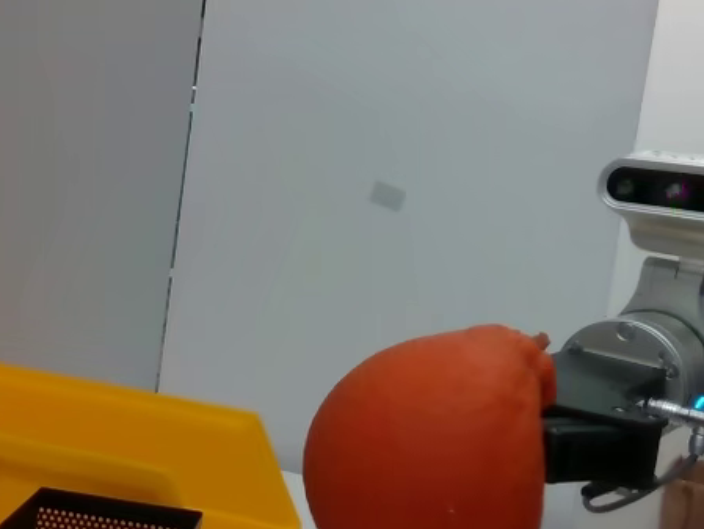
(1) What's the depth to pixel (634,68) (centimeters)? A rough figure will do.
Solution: Roughly 83 cm.
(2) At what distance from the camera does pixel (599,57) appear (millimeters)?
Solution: 838 mm or so.
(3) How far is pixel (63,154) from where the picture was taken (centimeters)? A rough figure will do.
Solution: 71 cm from the camera.
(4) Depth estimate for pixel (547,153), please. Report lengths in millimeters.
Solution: Somewhere near 848 mm.
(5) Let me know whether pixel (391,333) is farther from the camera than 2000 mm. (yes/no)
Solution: no
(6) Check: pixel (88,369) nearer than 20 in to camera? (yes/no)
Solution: no
